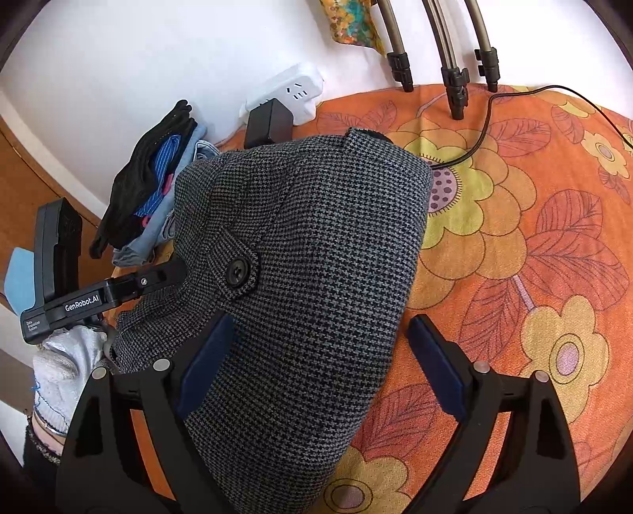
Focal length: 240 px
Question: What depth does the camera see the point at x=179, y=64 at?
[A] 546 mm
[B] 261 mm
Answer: [B]

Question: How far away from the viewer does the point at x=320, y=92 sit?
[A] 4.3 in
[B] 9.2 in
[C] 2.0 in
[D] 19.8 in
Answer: [B]

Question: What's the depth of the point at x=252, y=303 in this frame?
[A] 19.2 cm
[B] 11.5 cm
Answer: [B]

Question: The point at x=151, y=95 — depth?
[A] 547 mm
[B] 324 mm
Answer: [B]

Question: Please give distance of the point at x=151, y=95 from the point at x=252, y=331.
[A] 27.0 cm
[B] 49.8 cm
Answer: [B]

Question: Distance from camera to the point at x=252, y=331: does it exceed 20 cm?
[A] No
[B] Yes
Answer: [A]

